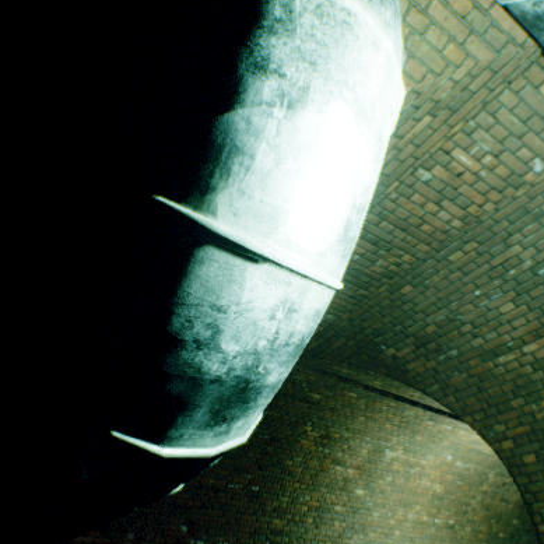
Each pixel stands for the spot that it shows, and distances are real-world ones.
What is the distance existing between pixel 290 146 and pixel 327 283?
0.99 ft

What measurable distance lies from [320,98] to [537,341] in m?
4.18

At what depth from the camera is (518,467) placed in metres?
4.31

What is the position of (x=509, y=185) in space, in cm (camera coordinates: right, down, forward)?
(188, -66, 359)

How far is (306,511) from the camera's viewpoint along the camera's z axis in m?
7.52

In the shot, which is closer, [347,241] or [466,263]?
[347,241]

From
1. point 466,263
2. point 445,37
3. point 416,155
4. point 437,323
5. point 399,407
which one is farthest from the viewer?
point 399,407

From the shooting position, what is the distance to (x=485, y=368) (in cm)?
456

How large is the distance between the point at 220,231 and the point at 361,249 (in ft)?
11.5

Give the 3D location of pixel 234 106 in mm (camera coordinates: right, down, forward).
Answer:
(-71, -310, 924)

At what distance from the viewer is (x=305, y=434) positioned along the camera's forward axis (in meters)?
7.38

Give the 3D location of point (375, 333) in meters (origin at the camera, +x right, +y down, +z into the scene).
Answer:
(1.21, 0.74, 5.14)

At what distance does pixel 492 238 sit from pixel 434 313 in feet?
3.42

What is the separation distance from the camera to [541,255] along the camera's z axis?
388 cm

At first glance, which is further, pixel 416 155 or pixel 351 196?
pixel 416 155

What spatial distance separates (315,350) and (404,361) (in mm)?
1142

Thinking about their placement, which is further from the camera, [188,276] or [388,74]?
[388,74]

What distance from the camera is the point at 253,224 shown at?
2.98 ft

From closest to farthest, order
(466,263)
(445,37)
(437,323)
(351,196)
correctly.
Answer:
(351,196) → (445,37) → (466,263) → (437,323)

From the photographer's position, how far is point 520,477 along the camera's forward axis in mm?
4266

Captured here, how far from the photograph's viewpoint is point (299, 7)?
980 millimetres

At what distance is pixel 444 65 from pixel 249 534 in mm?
7034

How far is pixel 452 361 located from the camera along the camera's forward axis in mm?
4786
